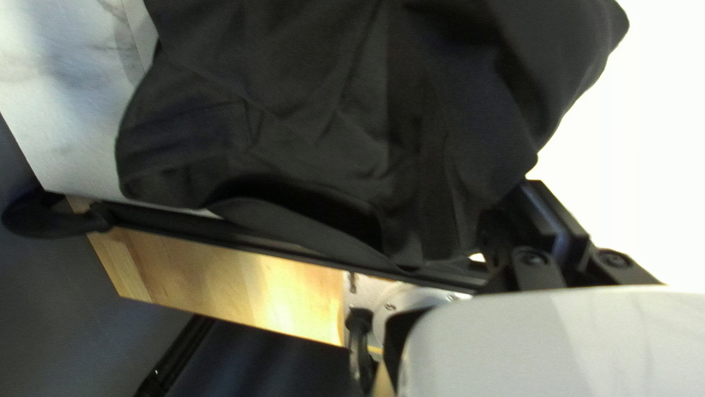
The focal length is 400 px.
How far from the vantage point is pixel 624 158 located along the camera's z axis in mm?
226

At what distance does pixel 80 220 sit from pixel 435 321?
374 mm

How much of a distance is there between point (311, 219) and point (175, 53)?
0.124 m

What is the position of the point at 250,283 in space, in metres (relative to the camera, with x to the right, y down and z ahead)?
(-0.104, 0.075, 0.399)

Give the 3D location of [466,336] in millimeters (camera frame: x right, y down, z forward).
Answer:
(20, 23, 70)

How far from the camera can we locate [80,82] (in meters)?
0.291

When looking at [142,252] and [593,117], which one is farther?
[142,252]

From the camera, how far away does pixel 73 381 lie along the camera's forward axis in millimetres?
482

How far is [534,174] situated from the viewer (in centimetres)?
24.6

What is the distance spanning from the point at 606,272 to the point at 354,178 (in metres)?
0.174

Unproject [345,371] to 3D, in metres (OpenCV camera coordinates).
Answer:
(-0.015, 0.264, 0.643)

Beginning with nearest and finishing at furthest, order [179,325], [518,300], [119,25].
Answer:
1. [518,300]
2. [119,25]
3. [179,325]

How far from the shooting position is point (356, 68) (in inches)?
8.41

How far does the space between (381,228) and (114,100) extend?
8.57 inches

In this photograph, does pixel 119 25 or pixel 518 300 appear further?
pixel 119 25

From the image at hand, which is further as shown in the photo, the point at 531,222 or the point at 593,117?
the point at 593,117

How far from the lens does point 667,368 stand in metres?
0.063

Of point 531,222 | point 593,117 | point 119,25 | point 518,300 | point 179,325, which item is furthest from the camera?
point 179,325

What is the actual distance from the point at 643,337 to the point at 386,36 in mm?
174

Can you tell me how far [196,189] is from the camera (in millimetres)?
258

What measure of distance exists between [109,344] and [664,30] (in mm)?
639

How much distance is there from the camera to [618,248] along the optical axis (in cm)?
26.1

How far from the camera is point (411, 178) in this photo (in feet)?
0.795
